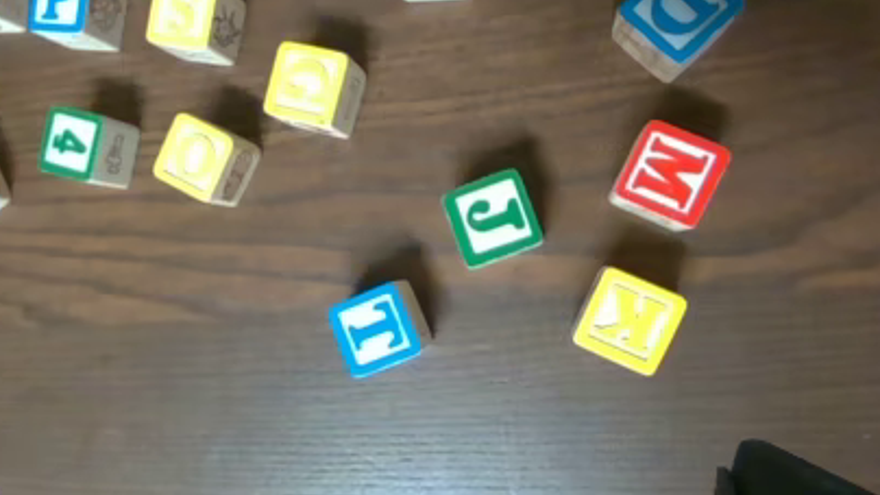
Tap the yellow block seen at [634, 312] on its right side, camera view. Does the yellow block seen at [634, 312] end up farther or closer, relative to the cube seen at [199, 7]?
a. closer
b. farther

a

Which way would you flick the yellow block seen at [634, 312], left or right from the camera's view, to widen its gap to the cube seen at [199, 7]?
a. right
b. left

a

